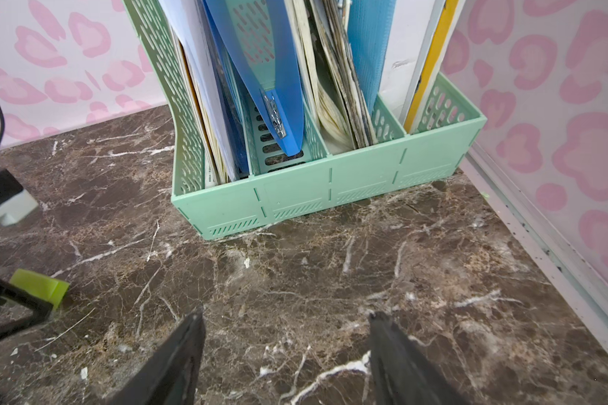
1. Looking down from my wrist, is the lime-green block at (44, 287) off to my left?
Yes.
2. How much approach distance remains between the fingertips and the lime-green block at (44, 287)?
131 mm.
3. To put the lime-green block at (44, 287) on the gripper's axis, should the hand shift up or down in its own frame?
Down.
